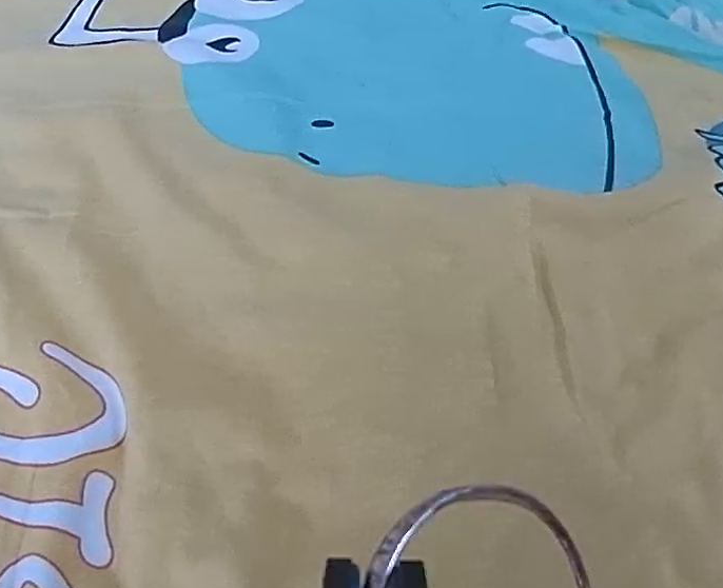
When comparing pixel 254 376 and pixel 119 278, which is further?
pixel 119 278

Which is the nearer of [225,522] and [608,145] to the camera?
[225,522]

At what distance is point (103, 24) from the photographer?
0.482m

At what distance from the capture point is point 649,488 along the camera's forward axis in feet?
0.803

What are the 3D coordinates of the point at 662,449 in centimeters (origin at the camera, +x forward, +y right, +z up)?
(25.6, 13.2, -6.4)

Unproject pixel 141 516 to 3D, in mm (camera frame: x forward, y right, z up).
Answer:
(235, -88, -85)

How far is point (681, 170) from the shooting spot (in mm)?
366

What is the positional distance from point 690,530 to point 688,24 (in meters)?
0.474

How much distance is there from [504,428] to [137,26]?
0.423 m

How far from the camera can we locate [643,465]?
251 mm

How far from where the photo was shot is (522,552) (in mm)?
230

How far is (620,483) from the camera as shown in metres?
0.246

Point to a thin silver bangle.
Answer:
(554,543)

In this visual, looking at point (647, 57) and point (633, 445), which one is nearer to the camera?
point (633, 445)

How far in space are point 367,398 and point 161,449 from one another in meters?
0.090

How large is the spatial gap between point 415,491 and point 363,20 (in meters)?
0.366

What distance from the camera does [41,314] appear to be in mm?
287

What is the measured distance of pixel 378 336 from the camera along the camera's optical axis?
11.39 inches
